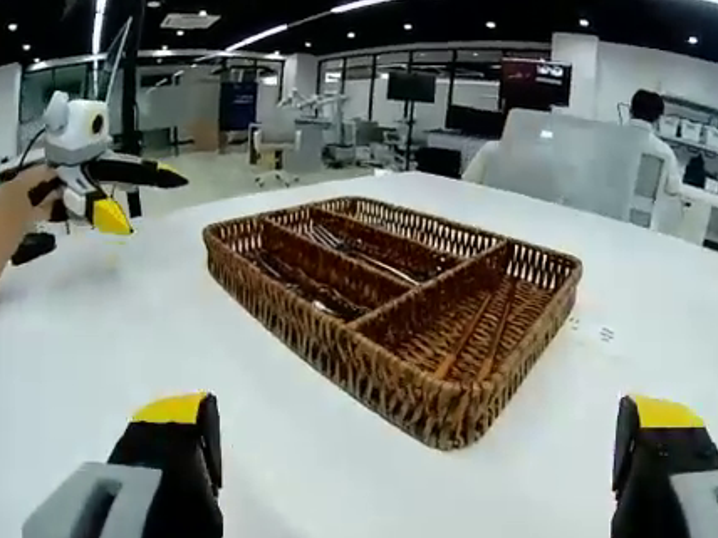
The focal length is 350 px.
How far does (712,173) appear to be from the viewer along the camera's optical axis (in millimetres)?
2661

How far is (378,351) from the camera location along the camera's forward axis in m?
0.198

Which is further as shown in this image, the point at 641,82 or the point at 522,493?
the point at 641,82

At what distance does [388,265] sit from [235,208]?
1.224 feet

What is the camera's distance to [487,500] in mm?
153

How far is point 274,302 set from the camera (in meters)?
0.275

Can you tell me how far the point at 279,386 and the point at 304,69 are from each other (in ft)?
20.616

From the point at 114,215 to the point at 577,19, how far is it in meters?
5.408

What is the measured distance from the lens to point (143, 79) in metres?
4.571

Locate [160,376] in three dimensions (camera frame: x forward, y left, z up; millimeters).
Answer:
(233, 154, -83)

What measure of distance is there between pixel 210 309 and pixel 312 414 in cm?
16.6

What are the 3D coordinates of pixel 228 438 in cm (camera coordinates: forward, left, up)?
(19.2, 8.3, -10.5)

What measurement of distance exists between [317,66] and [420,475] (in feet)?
21.137

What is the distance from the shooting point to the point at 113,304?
12.35 inches

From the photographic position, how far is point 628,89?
3.364 metres

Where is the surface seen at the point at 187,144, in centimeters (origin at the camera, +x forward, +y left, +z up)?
(527.7, 299.1, 200.7)

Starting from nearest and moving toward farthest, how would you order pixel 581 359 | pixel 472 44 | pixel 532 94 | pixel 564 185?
1. pixel 581 359
2. pixel 564 185
3. pixel 532 94
4. pixel 472 44

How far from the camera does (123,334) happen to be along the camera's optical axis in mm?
272

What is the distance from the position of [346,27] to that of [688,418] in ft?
21.292

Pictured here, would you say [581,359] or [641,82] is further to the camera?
[641,82]

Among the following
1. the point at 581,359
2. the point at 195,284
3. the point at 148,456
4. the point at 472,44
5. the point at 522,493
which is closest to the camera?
the point at 148,456

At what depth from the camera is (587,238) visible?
54.7 cm
